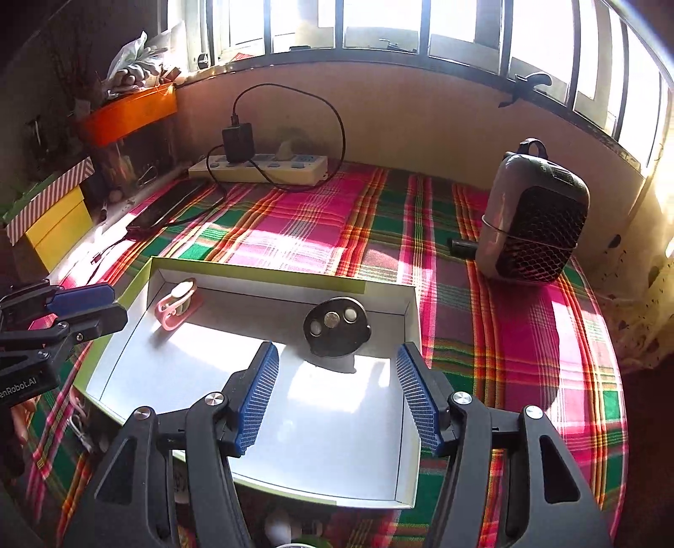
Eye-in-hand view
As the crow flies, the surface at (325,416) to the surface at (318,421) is 6 millimeters.
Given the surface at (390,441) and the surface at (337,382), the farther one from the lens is the surface at (337,382).
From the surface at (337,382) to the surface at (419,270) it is 140 millimeters.
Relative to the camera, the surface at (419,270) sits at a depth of 247 millimeters.
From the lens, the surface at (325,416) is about 151 millimeters away.
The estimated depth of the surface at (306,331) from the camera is 181 millimeters.
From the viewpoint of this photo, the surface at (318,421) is 149 millimeters away.
